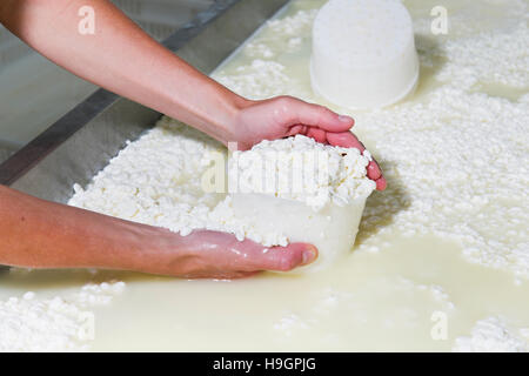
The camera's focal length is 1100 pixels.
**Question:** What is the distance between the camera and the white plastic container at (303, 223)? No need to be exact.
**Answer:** 108 centimetres

